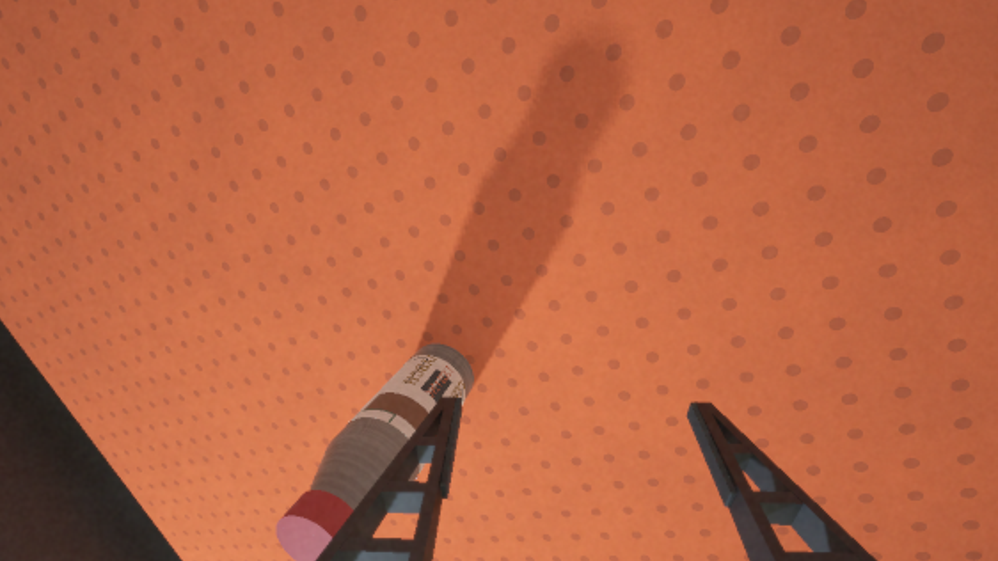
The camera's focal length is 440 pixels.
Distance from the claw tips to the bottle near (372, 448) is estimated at 105 millimetres.
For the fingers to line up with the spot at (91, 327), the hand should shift 379 millimetres left.
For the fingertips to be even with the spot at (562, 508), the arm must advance 84 millimetres.
